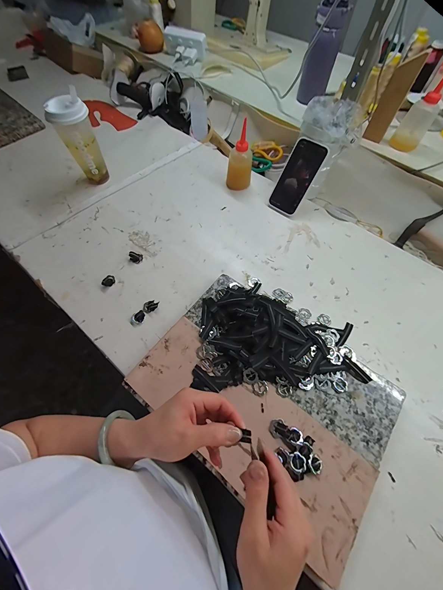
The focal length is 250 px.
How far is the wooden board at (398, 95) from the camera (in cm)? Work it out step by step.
Edges: (423, 50), (372, 142)
Actual span across the view ≈ 23.9 cm
Span in the image = √((423 − 372)² + (142 − 50)²) = 105 px
Distance from the camera = focal length × actual span ÷ span in the image = 250 × 23.9 ÷ 105 = 56.9 cm
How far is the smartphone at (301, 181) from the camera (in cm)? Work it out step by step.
Edges: (315, 142), (278, 211)
Actual span across the view ≈ 19.2 cm
Span in the image = √((315 − 278)² + (211 − 142)²) = 78 px
Distance from the camera = focal length × actual span ÷ span in the image = 250 × 19.2 ÷ 78 = 61.5 cm
